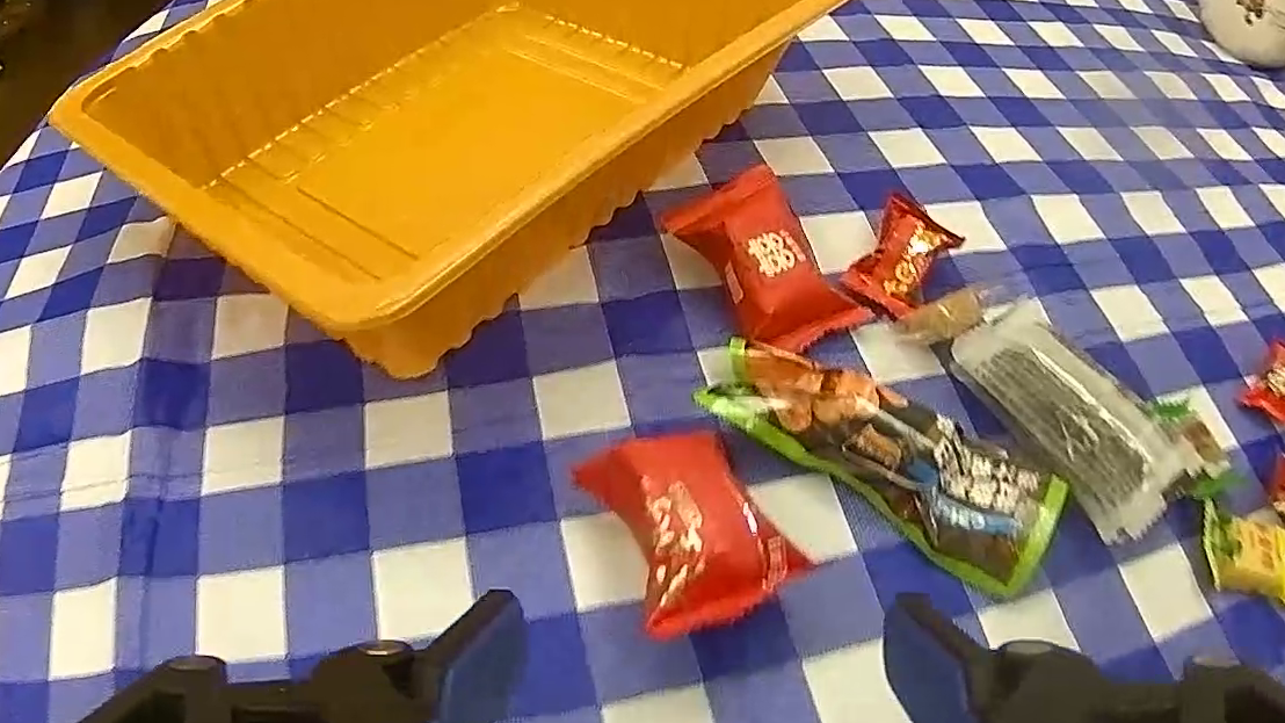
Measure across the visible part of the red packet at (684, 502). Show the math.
Real size: about 5.5 cm
Edge pixels: (652, 434), (740, 619)
Size in pixels = sqrt((740 - 652)^2 + (619 - 434)^2) = 205 px
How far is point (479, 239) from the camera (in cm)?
21.2
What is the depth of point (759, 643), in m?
0.23
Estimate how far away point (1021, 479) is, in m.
0.25
